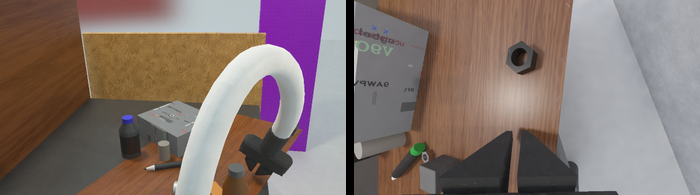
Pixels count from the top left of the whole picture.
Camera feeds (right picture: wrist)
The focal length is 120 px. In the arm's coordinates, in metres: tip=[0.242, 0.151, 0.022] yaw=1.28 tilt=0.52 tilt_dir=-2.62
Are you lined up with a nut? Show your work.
Nut: pixel (516, 54)
Where the gripper would land: (520, 132)
Gap right in the image ≈ 0.001 m
Gap up in the image ≈ 0.081 m
Image right, in the arm's axes = (cos(yaw), sin(yaw)) = (cos(1.28), sin(1.28)) = (0.287, 0.958)
Image up, in the arm's axes = (-sin(yaw), cos(yaw)) = (-0.958, 0.287)
Move = gap right * image right + gap up * image up = 0.001 * (0.287, 0.958) + 0.081 * (-0.958, 0.287) = (-0.077, 0.024) m
Goal = tip + move = (0.242, 0.151) + (-0.077, 0.024) = (0.165, 0.175) m
Distance to move = sqrt((-0.077)^2 + 0.024^2) = 0.081 m
Lined up (within 0.02 m)? 0.081 >= 0.02, so no
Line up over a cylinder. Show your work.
Cylinder: pixel (379, 145)
Where the gripper would land: (520, 132)
Gap right in the image ≈ -0.223 m
Gap up in the image ≈ -0.034 m
Image right, in the arm's axes = (cos(yaw), sin(yaw)) = (cos(1.28), sin(1.28)) = (0.287, 0.958)
Image up, in the arm's axes = (-sin(yaw), cos(yaw)) = (-0.958, 0.287)
Move = gap right * image right + gap up * image up = -0.223 * (0.287, 0.958) + (-0.034) * (-0.958, 0.287) = (-0.031, -0.223) m
Goal = tip + move = (0.242, 0.151) + (-0.031, -0.223) = (0.211, -0.072) m
Distance to move = sqrt((-0.031)^2 + (-0.223)^2) = 0.225 m
Already lined up (within 0.02 m)? 0.225 >= 0.02, so no
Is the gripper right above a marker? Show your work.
Marker: pixel (408, 160)
Where the gripper would land: (520, 132)
Gap right in the image ≈ -0.184 m
Gap up in the image ≈ -0.059 m
Image right, in the arm's axes = (cos(yaw), sin(yaw)) = (cos(1.28), sin(1.28)) = (0.287, 0.958)
Image up, in the arm's axes = (-sin(yaw), cos(yaw)) = (-0.958, 0.287)
Move = gap right * image right + gap up * image up = -0.184 * (0.287, 0.958) + (-0.059) * (-0.958, 0.287) = (0.004, -0.193) m
Goal = tip + move = (0.242, 0.151) + (0.004, -0.193) = (0.246, -0.042) m
Distance to move = sqrt(0.004^2 + (-0.193)^2) = 0.193 m
Lined up (within 0.02 m)? 0.193 >= 0.02, so no
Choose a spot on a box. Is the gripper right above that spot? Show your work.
Box: pixel (385, 73)
Where the gripper would land: (520, 132)
Gap right in the image ≈ -0.170 m
Gap up in the image ≈ 0.070 m
Image right, in the arm's axes = (cos(yaw), sin(yaw)) = (cos(1.28), sin(1.28)) = (0.287, 0.958)
Image up, in the arm's axes = (-sin(yaw), cos(yaw)) = (-0.958, 0.287)
Move = gap right * image right + gap up * image up = -0.170 * (0.287, 0.958) + 0.070 * (-0.958, 0.287) = (-0.116, -0.143) m
Goal = tip + move = (0.242, 0.151) + (-0.116, -0.143) = (0.126, 0.008) m
Distance to move = sqrt((-0.116)^2 + (-0.143)^2) = 0.184 m
Lined up (within 0.02 m)? 0.184 >= 0.02, so no
